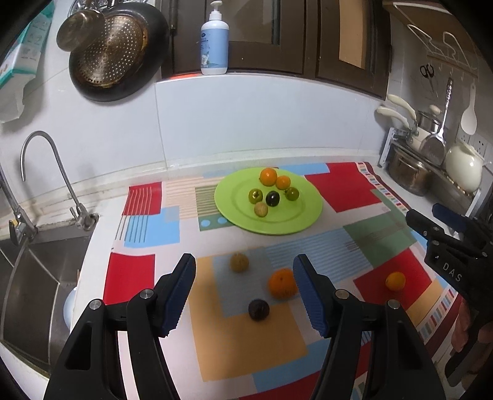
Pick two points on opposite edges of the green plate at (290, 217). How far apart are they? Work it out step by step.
Physical span ~ 21.4 cm
Opposite edges: (214, 196), (322, 206)
Apparent span = sqrt((322 - 214)**2 + (206 - 196)**2) = 108 px
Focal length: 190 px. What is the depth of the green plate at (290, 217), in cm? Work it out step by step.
Distance = focal length * physical span / apparent span = 190 * 21.4 / 108 = 37.6 cm
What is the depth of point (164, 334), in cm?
6.0
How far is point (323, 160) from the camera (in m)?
0.504
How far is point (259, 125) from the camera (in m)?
0.412
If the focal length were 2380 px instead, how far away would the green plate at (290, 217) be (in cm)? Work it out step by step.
Distance = focal length * physical span / apparent span = 2380 * 21.4 / 108 = 471.6 cm
